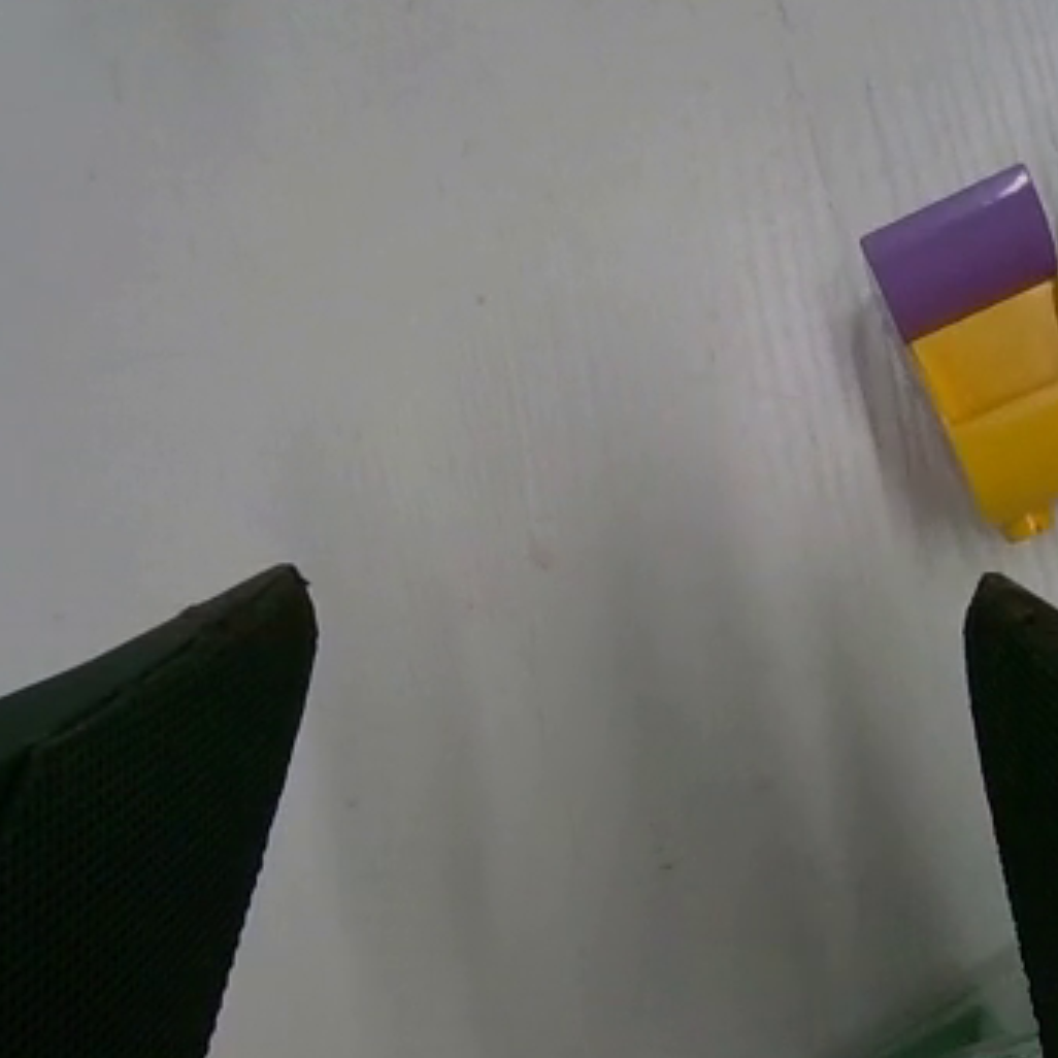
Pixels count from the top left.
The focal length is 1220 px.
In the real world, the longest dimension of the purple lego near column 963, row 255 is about 3 centimetres.
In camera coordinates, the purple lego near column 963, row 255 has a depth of 22 centimetres.
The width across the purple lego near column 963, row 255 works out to 2 centimetres.
